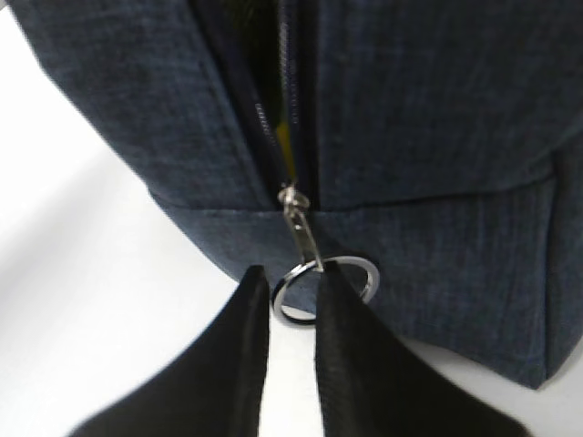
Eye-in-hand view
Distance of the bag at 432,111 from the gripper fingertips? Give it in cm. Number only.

6.7

